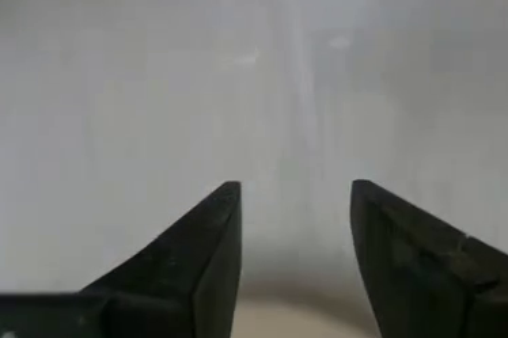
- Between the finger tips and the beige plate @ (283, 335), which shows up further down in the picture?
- The beige plate @ (283, 335).
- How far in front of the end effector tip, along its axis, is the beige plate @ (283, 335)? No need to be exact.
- About 4 inches.
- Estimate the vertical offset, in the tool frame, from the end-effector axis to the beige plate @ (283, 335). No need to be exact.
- Down 6 inches.
